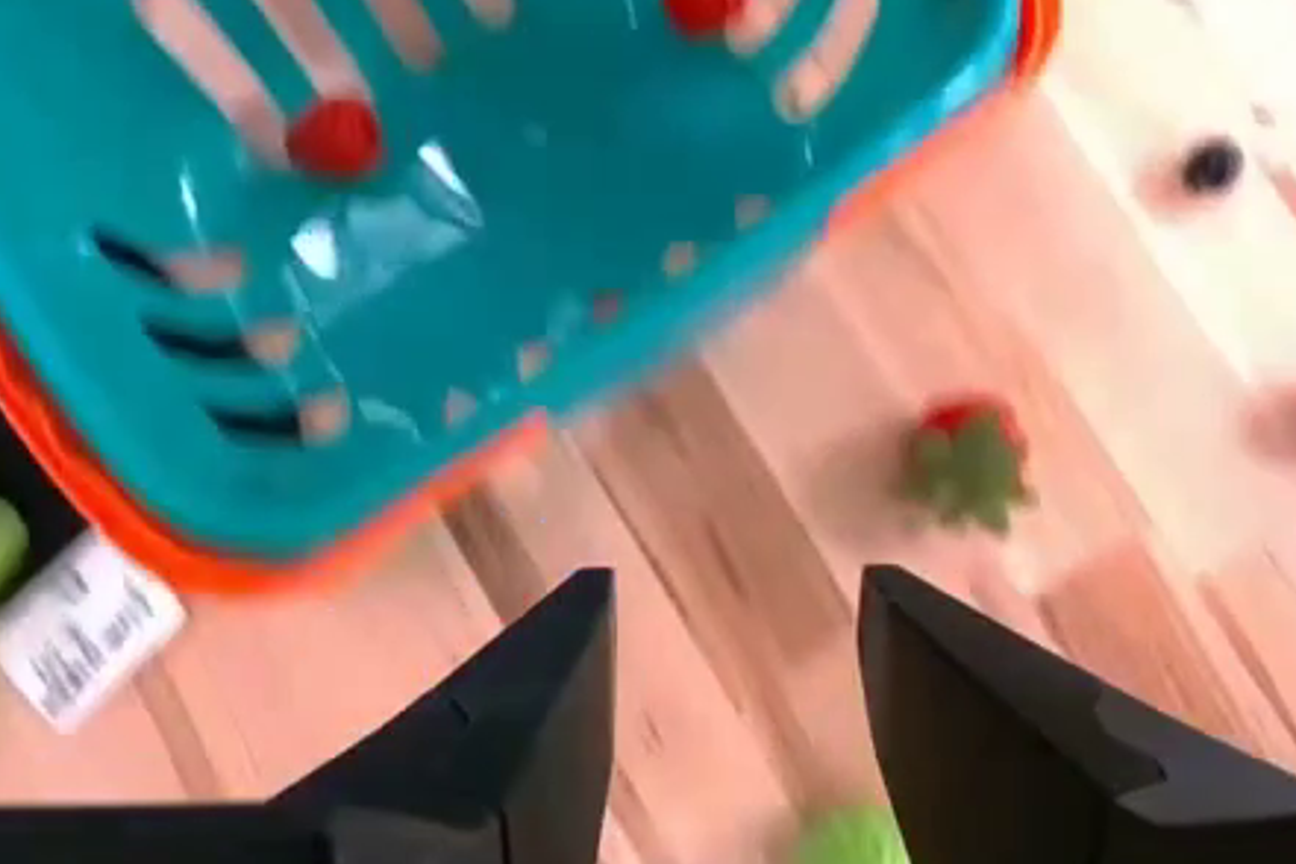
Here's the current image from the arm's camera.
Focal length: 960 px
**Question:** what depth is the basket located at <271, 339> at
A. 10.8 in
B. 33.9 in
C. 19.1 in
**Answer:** A

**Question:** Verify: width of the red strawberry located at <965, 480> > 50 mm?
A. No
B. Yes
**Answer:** A

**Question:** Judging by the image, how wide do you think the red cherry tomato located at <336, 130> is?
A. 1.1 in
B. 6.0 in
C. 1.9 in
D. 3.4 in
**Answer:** A

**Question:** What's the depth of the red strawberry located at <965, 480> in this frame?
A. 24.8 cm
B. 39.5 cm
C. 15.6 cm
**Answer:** A

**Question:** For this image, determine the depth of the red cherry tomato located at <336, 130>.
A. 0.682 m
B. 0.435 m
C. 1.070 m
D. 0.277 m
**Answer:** D

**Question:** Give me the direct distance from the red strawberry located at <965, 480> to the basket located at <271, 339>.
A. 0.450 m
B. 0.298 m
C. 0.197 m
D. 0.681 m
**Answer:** C

